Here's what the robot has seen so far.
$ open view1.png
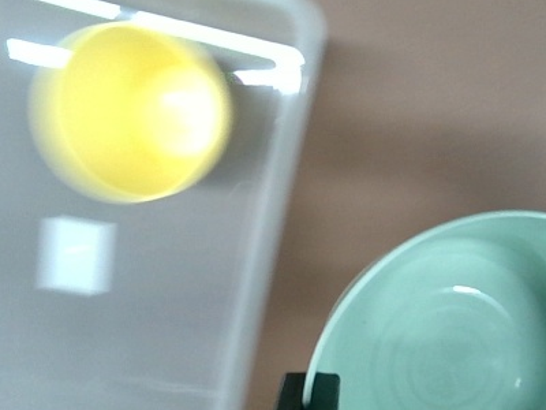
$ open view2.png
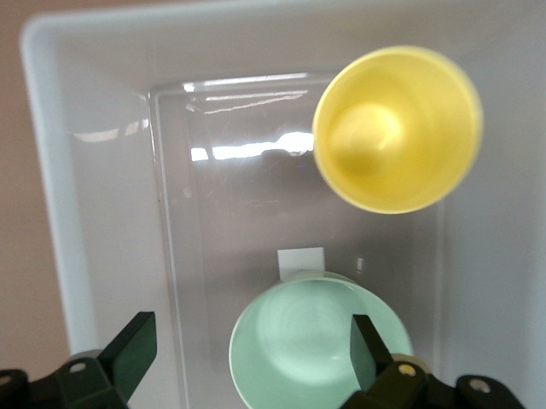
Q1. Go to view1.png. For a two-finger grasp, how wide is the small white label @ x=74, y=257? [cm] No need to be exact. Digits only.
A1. 5

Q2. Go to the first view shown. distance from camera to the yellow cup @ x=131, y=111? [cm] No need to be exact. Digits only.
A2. 30

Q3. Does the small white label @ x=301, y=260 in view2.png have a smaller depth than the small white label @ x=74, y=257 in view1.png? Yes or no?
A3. yes

